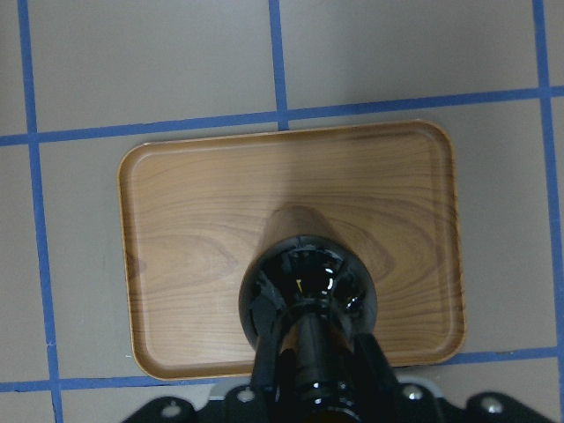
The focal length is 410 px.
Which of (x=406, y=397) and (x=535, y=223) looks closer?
(x=406, y=397)

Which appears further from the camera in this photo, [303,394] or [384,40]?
[384,40]

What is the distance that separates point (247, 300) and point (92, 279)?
253 mm

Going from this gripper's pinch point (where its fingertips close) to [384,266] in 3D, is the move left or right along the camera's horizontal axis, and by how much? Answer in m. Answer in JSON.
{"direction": "right", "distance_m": 0.081}

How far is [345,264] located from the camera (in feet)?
0.641

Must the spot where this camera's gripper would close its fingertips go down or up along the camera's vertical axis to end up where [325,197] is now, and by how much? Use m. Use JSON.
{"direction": "up", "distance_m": 0.071}

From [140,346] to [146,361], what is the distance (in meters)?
0.016

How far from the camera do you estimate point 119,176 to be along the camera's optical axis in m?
0.381

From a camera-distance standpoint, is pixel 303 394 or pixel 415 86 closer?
pixel 303 394

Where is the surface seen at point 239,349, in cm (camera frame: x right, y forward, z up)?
(-4.4, 38.9, -13.2)

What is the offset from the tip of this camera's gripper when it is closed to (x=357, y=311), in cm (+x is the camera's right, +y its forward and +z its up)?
(2.2, 3.1, 1.1)

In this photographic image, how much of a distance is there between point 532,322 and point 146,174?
389 mm

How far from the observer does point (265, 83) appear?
1.257ft

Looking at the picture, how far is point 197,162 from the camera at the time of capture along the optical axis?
386 millimetres

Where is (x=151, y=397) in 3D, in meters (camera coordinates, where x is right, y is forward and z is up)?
(-0.130, 0.394, -0.180)

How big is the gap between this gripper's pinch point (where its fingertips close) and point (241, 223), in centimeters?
23.7

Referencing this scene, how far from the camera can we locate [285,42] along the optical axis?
15.03 inches

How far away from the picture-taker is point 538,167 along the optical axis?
377mm

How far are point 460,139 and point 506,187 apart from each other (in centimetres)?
6.1

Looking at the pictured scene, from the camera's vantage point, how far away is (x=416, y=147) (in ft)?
1.244

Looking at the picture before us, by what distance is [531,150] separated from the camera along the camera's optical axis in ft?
1.236

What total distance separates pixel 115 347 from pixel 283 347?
0.989 feet

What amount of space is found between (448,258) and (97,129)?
35.5 cm

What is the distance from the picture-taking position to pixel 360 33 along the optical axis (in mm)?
379

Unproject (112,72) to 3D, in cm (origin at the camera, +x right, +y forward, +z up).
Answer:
(-16.5, 38.8, 13.2)
